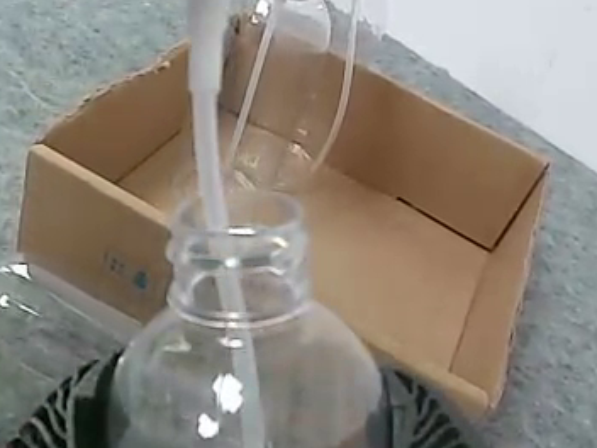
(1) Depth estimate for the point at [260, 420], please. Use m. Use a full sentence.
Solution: The depth of the point at [260, 420] is 0.113m.
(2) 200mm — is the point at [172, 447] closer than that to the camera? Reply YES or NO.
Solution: YES
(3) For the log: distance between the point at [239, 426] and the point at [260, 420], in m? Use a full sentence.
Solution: Between the point at [239, 426] and the point at [260, 420], the distance is 0.003m.
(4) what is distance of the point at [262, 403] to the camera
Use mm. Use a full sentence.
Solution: Seen from the camera, the point at [262, 403] lies at a depth of 113mm.
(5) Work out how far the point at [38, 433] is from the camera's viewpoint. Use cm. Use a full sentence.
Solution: Measured from the camera, the point at [38, 433] is 10.6cm away.
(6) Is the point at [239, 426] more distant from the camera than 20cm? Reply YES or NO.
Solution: NO
